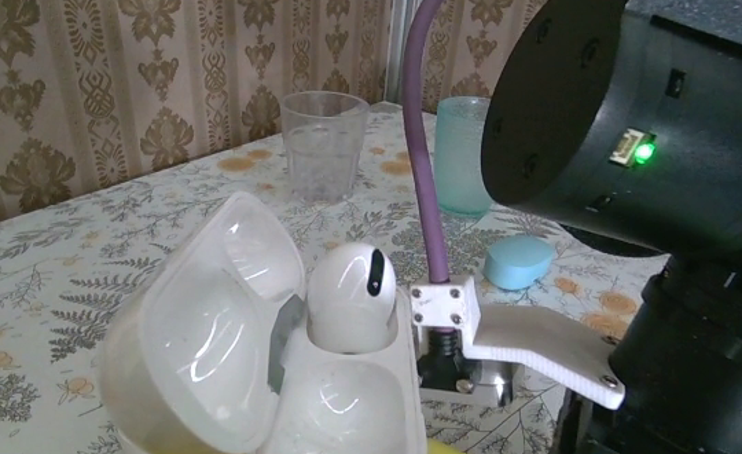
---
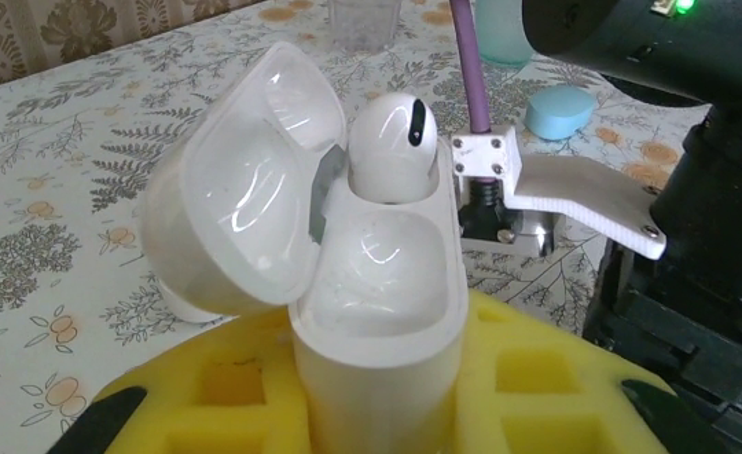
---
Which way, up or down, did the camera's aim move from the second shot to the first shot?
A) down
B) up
B
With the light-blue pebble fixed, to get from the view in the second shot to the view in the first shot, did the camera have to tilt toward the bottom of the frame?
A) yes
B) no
B
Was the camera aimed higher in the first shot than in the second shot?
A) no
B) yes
B
